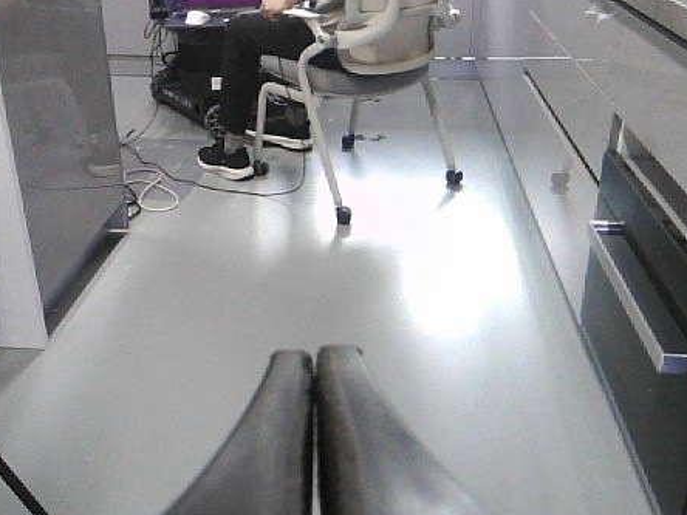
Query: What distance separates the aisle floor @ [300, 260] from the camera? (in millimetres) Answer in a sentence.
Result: Looking through the camera, the aisle floor @ [300, 260] is about 2138 millimetres away.
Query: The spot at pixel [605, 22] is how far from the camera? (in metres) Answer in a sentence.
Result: The spot at pixel [605, 22] has a depth from the camera of 1.44 metres.
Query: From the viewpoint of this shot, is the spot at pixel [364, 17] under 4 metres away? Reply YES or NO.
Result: YES
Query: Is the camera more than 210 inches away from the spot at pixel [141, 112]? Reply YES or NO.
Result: NO
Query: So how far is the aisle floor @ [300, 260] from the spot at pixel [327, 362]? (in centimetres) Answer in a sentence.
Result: distance from the aisle floor @ [300, 260] to the spot at pixel [327, 362] is roughly 203 centimetres
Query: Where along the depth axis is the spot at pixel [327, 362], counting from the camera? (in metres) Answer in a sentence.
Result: The distance from the camera to the spot at pixel [327, 362] is 0.11 metres.
